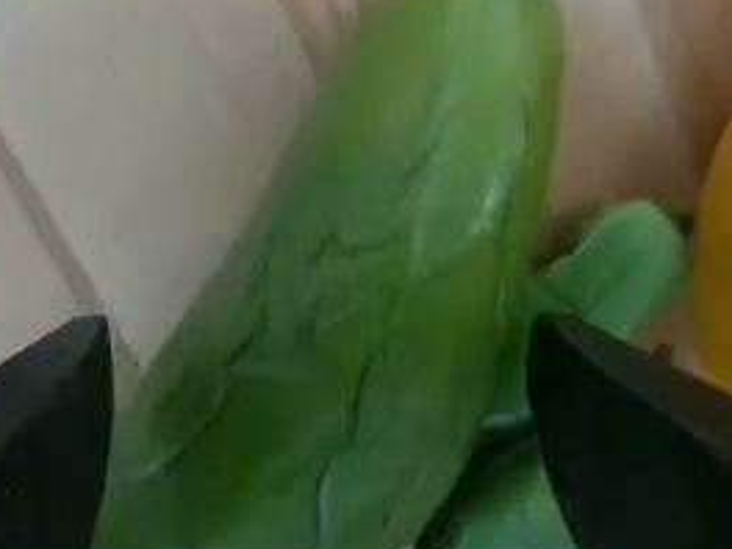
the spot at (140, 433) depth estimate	109 millimetres
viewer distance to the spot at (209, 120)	126 millimetres
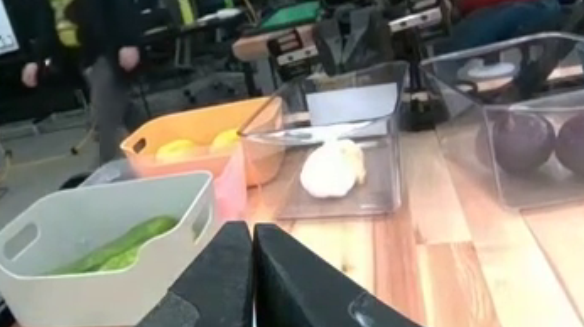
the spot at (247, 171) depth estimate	668 millimetres
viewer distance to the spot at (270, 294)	86 millimetres
